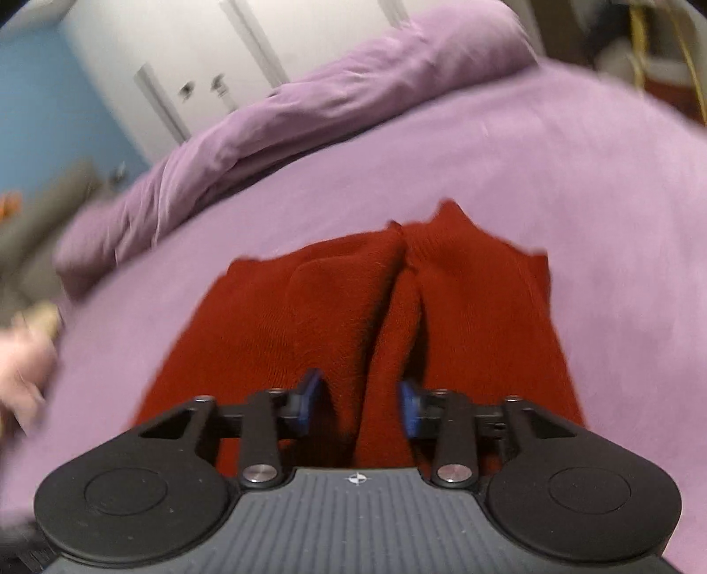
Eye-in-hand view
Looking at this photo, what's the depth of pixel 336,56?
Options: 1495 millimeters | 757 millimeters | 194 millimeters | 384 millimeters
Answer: 1495 millimeters
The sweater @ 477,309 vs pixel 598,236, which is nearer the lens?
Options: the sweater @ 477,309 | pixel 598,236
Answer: the sweater @ 477,309
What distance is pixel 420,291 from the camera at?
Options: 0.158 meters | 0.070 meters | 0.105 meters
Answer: 0.158 meters
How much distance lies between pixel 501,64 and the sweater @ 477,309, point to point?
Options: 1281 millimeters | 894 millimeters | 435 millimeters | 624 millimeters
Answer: 624 millimeters
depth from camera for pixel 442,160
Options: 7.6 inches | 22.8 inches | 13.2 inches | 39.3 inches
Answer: 13.2 inches
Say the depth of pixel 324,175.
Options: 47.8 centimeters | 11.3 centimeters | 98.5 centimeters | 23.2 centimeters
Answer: 47.8 centimeters
